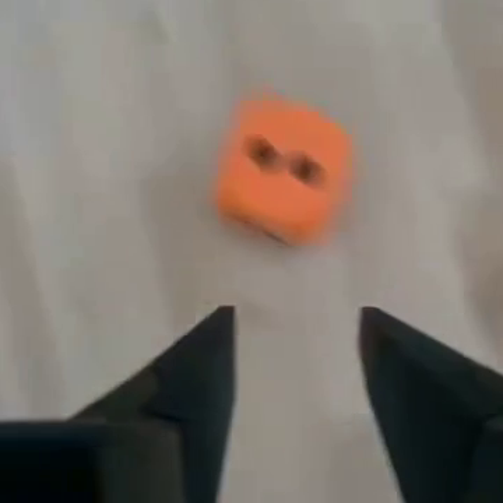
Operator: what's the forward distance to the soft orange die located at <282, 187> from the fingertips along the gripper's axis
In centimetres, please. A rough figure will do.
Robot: 20 cm.
